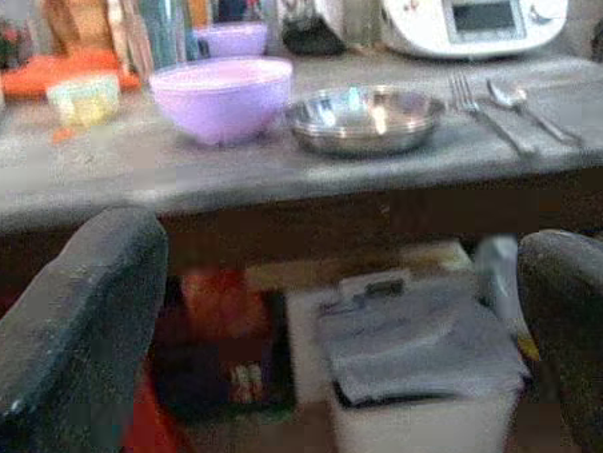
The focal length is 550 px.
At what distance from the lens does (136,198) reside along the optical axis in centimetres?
42.6

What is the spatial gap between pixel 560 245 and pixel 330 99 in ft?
1.574

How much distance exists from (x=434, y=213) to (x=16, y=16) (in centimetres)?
82.2

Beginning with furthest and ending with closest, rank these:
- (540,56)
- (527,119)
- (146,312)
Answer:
(540,56) > (527,119) > (146,312)

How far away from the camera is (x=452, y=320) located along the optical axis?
95.3cm

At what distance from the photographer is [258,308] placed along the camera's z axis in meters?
1.071

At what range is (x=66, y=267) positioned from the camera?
75 millimetres

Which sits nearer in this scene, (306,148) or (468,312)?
(306,148)

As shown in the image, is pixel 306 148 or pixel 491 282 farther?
pixel 491 282

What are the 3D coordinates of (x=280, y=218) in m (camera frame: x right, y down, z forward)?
(-0.017, -0.007, 0.446)

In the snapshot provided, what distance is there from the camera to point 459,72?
0.754 m

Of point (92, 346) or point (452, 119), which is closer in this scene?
point (92, 346)

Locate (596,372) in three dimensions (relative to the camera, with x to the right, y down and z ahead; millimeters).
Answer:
(42, 21, 77)

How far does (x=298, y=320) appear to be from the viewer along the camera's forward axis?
1.029m

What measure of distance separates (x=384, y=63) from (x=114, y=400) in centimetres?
83.0

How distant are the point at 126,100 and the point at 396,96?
388 mm

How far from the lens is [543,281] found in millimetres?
92

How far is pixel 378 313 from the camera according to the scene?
98.6 centimetres

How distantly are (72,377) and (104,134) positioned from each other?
570 millimetres

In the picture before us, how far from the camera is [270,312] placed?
109.1cm

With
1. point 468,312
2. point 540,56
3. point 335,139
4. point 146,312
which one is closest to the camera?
point 146,312

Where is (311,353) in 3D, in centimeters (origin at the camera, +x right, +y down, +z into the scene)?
(1.9, 24.7, 106.4)
